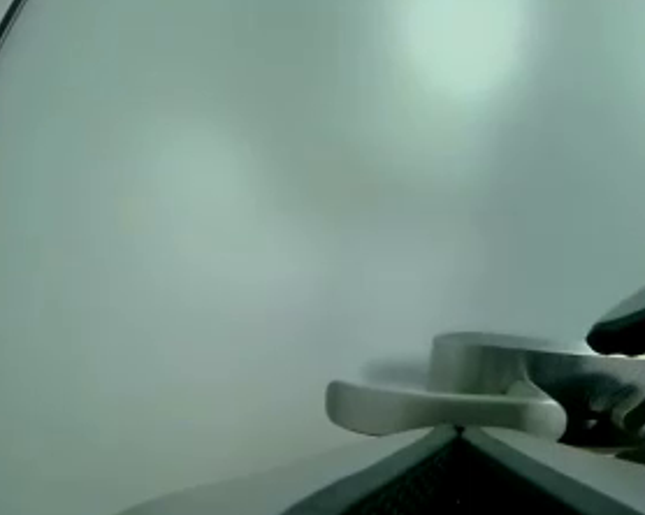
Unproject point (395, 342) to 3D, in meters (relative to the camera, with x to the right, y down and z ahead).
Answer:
(0.106, 0.129, 0.517)

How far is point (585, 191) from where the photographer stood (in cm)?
57.2

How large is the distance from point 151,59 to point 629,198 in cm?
97.7

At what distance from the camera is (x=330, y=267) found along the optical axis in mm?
505

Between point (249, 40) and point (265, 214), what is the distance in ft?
0.87

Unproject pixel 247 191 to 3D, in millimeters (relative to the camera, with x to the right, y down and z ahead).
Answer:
(-103, -88, 493)

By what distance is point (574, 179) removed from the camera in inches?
22.33

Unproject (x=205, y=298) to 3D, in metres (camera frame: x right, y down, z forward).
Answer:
(-0.155, 0.052, 0.480)

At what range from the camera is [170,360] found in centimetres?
46.9

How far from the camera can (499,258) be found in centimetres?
53.0

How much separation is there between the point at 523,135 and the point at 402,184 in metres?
0.26

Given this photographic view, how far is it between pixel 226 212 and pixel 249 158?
0.258ft

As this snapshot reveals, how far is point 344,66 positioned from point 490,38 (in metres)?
0.30

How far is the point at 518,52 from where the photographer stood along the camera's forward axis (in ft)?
1.83

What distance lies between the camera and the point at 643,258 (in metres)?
0.61

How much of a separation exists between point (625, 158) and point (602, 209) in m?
0.18

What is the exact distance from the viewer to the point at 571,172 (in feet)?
1.86

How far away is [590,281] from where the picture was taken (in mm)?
567
